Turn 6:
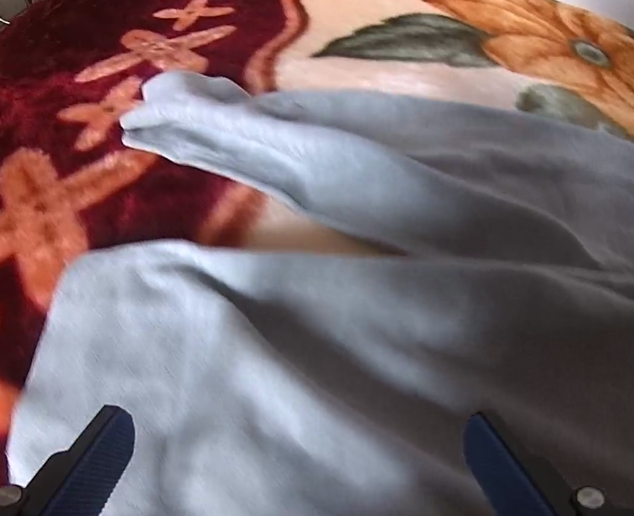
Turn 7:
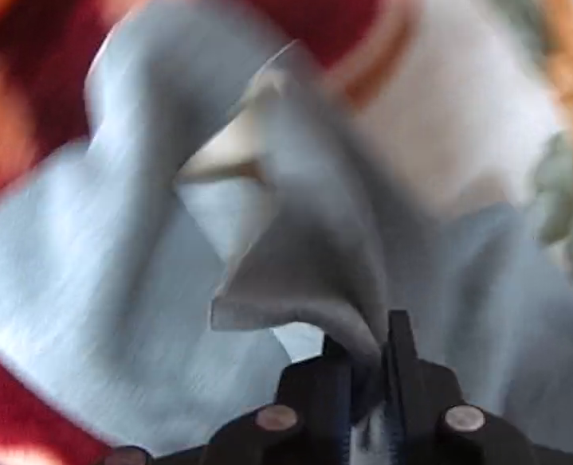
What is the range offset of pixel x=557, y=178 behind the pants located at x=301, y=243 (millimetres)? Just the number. 266
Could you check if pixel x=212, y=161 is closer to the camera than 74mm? no
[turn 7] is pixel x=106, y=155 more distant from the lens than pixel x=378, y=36 no
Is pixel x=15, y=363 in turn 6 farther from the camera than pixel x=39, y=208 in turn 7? yes
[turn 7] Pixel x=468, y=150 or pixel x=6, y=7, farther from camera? pixel x=468, y=150
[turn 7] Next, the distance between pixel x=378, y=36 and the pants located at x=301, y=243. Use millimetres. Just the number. 162
